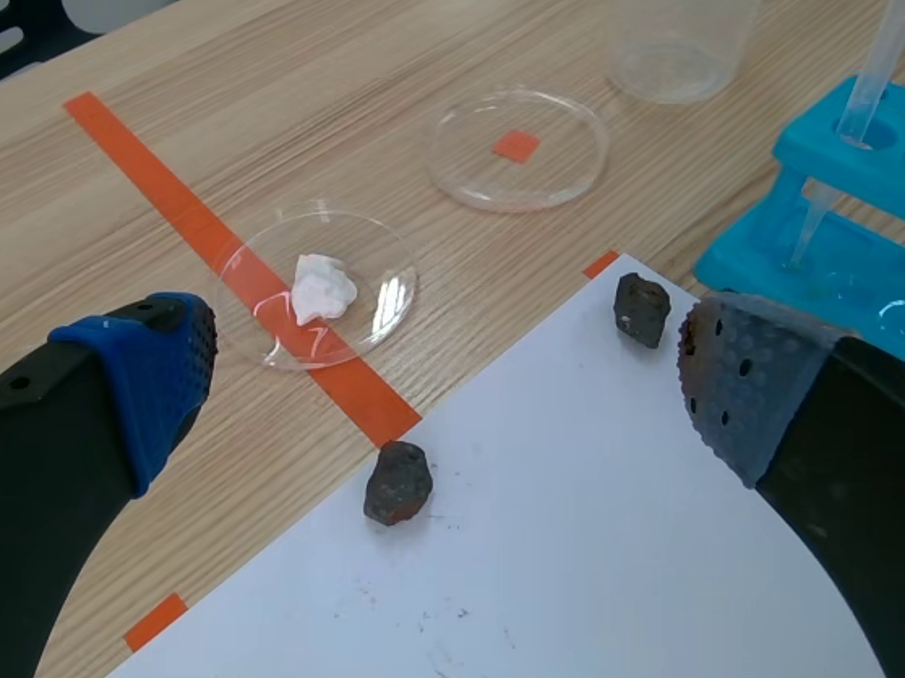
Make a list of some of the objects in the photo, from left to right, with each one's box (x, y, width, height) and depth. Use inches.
- clear petri dish: [212, 201, 205, 169], 11.0 in
- white crumpled lump: [290, 255, 68, 71], 10.3 in
- dark rock: [363, 441, 70, 85], 7.9 in
- clear petri dish: [430, 86, 180, 126], 12.8 in
- dark rock: [613, 272, 58, 77], 9.2 in

